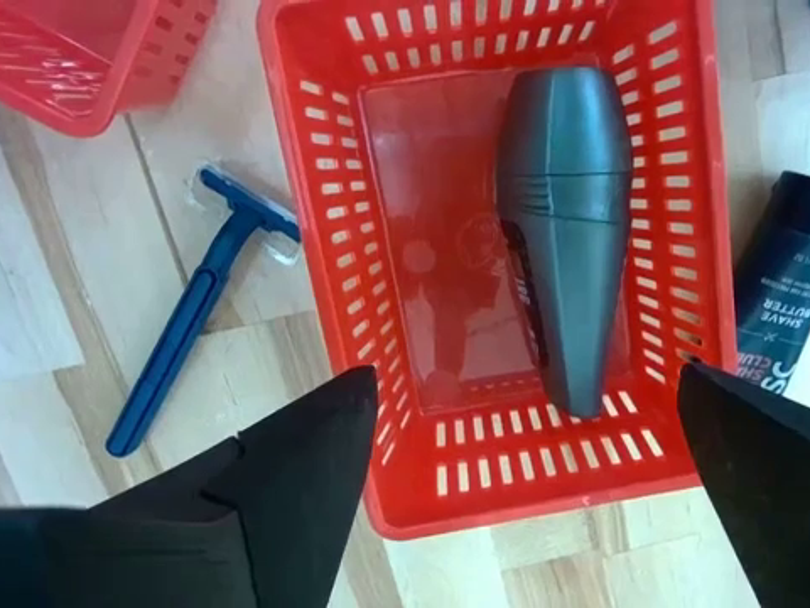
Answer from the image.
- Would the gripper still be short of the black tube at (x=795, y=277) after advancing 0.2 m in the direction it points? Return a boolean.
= False
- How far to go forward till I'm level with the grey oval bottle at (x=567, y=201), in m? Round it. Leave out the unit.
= 0.06
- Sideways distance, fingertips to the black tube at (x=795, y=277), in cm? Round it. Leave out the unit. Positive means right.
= +10
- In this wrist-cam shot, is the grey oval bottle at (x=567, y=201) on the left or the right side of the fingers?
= right
